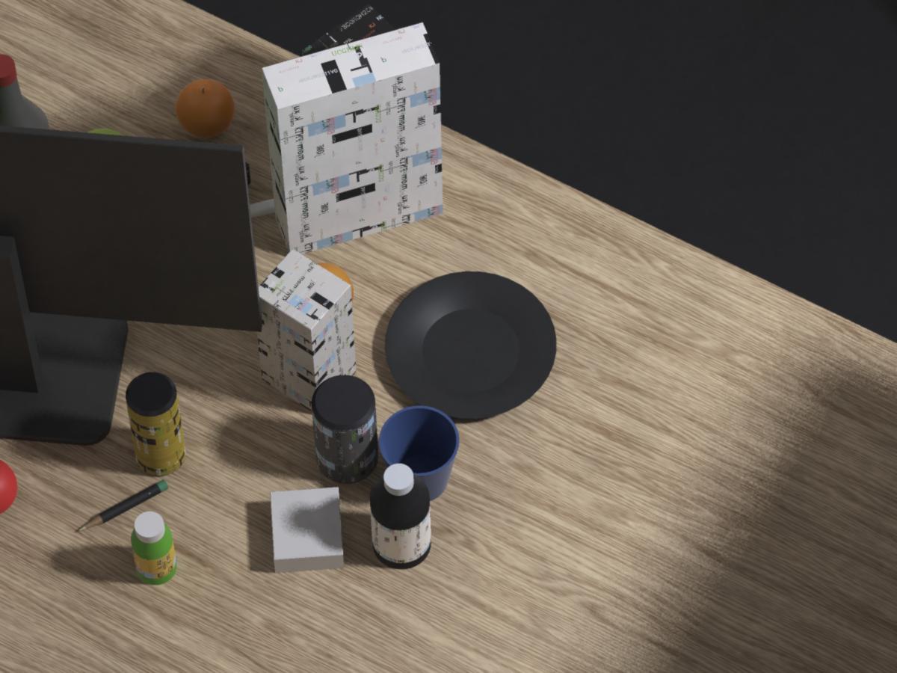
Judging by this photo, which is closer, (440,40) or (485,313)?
(485,313)

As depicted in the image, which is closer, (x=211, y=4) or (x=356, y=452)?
(x=356, y=452)

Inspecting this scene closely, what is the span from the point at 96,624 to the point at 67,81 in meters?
0.687

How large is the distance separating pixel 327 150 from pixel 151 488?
0.401 m

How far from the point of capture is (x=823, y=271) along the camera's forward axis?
503.6 cm

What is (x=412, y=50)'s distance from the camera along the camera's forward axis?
3865 mm

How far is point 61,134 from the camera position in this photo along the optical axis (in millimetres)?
3597

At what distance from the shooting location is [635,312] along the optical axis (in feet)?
13.235

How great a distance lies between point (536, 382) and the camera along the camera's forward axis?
3.972 metres

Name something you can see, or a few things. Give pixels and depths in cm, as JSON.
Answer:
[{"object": "bottle", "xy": [401, 518], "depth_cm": 378.7}, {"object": "plate", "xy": [470, 344], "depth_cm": 401.1}]

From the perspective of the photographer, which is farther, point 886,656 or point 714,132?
point 714,132

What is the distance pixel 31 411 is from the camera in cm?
396.7

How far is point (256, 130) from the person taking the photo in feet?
13.657

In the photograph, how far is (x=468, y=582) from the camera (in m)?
3.866

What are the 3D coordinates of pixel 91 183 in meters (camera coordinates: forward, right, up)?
(3.662, -0.351, 0.150)

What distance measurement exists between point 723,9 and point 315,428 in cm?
159.6

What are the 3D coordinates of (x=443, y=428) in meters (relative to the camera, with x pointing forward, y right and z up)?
(3.890, -0.005, -0.096)

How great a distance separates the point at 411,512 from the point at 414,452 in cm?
16.1
